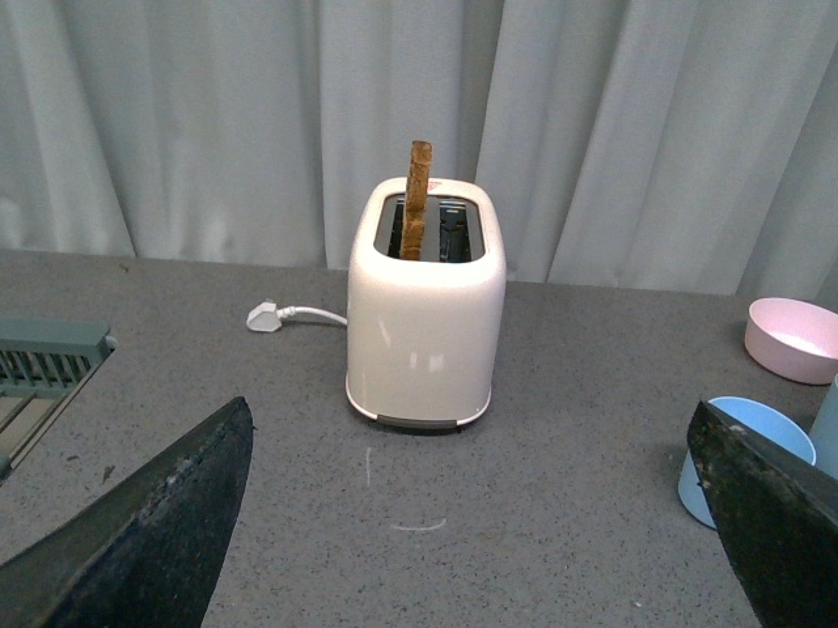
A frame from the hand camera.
Distance from the fingertips to the cup at 764,419: 15.8 inches.
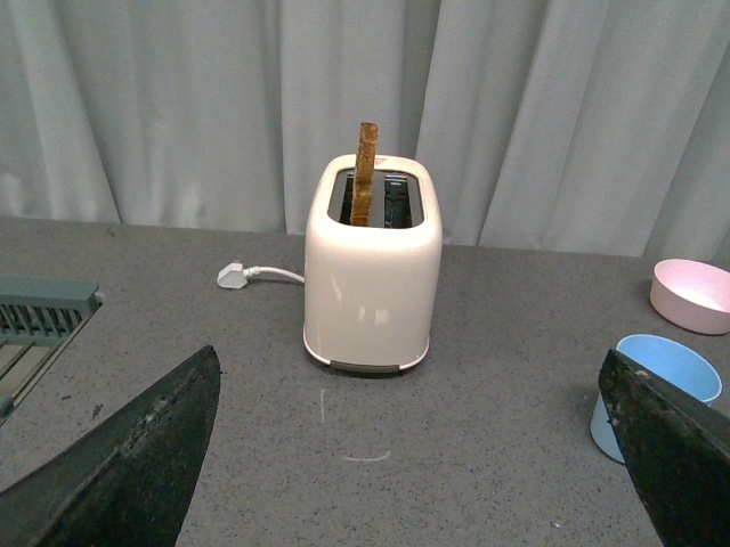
Distance from the fingertips to the cup at 670,359: 16.0 inches.
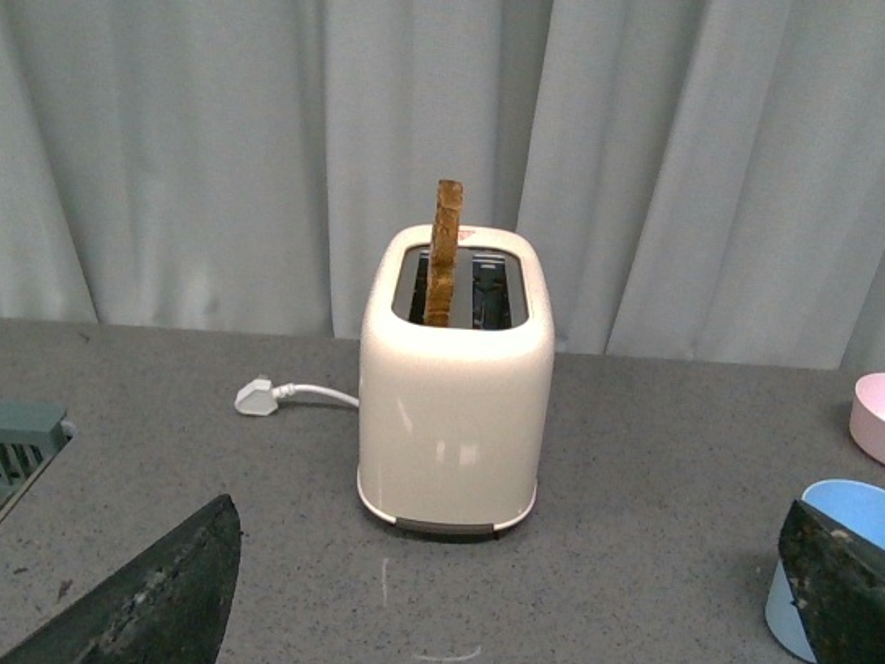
Distance from the fingertips to the cup at 874,512: 16.0 inches.
